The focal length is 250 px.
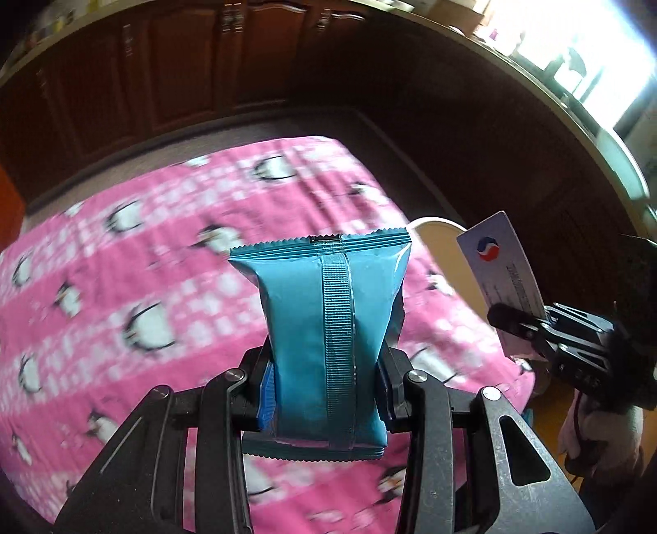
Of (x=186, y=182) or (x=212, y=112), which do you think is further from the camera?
(x=212, y=112)

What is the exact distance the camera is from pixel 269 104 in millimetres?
1095

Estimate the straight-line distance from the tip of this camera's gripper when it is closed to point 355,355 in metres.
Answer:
0.041

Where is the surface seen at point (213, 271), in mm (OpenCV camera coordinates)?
(-104, 2, 220)

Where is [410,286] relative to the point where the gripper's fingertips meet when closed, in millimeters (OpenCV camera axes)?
(90, -16, 126)

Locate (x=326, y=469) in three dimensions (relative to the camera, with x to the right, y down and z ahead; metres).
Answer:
(0.001, 0.158, 0.153)

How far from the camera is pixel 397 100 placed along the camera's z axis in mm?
1093

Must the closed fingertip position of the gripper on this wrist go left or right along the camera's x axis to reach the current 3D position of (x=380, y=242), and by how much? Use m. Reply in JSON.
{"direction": "right", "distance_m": 0.024}

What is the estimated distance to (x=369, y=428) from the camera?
0.089m

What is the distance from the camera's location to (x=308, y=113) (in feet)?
4.212

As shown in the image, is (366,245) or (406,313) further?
(406,313)

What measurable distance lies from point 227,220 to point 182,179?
0.301ft

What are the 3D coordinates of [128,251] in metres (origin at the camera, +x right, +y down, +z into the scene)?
(-0.202, -0.018, 0.203)

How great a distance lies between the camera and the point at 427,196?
3.853 feet

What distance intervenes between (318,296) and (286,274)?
0.62 inches

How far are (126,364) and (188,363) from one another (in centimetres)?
6.4

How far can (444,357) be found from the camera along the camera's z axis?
0.216m

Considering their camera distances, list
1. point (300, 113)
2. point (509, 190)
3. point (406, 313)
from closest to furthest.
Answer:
1. point (406, 313)
2. point (509, 190)
3. point (300, 113)

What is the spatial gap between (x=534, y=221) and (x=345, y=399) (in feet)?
3.599

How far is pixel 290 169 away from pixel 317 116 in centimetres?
125.7

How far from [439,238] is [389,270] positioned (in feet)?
1.432

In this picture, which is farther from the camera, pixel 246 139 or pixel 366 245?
pixel 246 139

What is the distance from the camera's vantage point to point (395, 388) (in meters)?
0.078

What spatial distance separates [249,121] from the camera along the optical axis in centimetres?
113.7

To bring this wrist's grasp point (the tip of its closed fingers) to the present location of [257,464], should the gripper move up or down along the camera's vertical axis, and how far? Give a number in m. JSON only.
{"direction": "down", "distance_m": 0.120}

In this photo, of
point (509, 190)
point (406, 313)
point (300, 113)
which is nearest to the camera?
point (406, 313)

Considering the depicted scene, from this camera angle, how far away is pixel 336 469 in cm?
15.3
